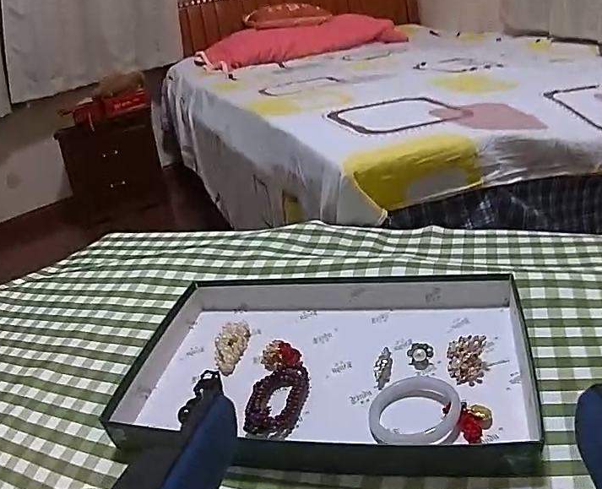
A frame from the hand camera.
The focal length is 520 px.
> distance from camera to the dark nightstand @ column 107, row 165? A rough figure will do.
89 inches
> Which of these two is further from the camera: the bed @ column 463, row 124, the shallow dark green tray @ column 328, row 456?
The bed
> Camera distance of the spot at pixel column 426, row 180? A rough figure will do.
29 inches
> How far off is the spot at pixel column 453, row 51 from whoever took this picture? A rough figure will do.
70 inches
